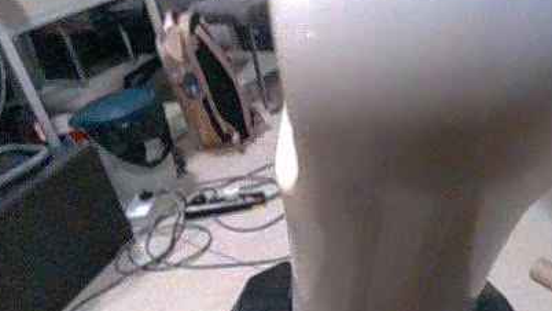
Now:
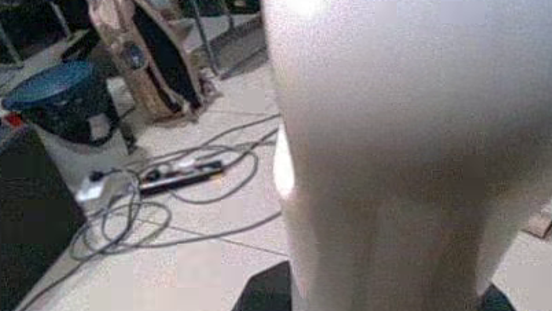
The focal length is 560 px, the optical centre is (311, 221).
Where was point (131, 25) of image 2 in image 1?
[193, 58]
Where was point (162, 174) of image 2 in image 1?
[207, 199]
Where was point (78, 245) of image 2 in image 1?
[123, 259]
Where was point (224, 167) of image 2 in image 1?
[266, 198]
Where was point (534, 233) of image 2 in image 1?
out of view
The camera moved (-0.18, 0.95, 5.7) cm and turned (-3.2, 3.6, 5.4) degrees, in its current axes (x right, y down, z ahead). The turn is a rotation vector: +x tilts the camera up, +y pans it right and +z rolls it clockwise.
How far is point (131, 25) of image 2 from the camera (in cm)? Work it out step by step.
Match in image 1: (193, 58)
Lens distortion: small
Corrected for the turn = (193, 58) rotated by (3.2, -3.6, -5.4) degrees = (136, 35)
Disparity in y = 35 - 25 = 10 px
Pixels from centre = 35 - 221 = -186 px
Depth = (focal length × move down - pixels from centre × move ahead) / disparity = (560 × 0.95 - (-186) × 5.7) / 10 = (532 - (-1060.2)) / 10 = 1592.2 / 10 = 159.2 cm
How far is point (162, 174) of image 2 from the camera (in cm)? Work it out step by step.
Match in image 1: (207, 199)
Lens distortion: small
Corrected for the turn = (207, 199) rotated by (3.2, -3.6, -5.4) degrees = (167, 179)
Disparity in x = 167 - 162 = 5 px, too small to triangulate
Estimated depth ≈ 145.3 cm
